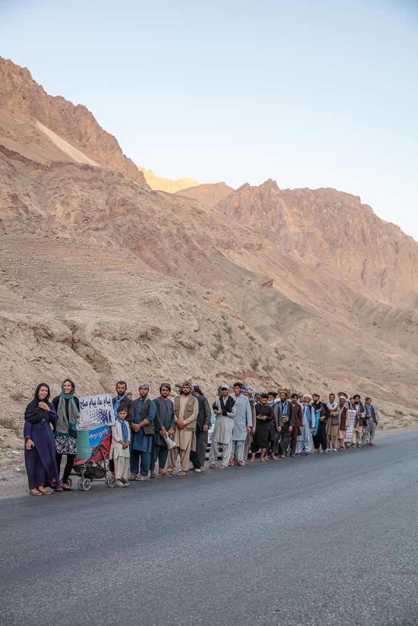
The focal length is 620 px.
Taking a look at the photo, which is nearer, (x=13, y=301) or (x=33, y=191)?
(x=13, y=301)

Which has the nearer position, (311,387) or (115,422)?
(115,422)

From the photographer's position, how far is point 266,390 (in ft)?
101

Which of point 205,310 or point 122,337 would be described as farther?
point 205,310

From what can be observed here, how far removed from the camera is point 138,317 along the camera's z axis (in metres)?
26.9

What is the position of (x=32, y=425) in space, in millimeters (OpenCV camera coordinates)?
(-2561, 1635, 9047)

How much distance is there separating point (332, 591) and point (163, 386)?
7.15 metres

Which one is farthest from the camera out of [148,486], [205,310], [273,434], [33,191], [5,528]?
[33,191]

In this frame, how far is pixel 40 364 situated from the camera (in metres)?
19.8

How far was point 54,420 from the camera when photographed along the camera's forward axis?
9336mm

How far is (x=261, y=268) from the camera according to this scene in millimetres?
77062

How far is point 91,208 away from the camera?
55250 millimetres

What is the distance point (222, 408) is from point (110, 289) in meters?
17.7

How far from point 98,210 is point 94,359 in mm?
35084

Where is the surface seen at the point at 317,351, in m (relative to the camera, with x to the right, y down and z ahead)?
(11.18, 3.95, 64.50)

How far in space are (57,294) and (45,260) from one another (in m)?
4.49

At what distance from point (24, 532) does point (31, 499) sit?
7.42 ft

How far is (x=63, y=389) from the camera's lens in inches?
379

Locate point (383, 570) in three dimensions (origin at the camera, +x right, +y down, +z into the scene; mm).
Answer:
(1432, 2118, 5129)

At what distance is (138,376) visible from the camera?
77.0 feet

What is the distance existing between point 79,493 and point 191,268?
5018cm

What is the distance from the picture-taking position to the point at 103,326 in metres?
24.2

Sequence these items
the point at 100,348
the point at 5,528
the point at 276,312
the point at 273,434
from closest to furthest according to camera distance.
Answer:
the point at 5,528 → the point at 273,434 → the point at 100,348 → the point at 276,312
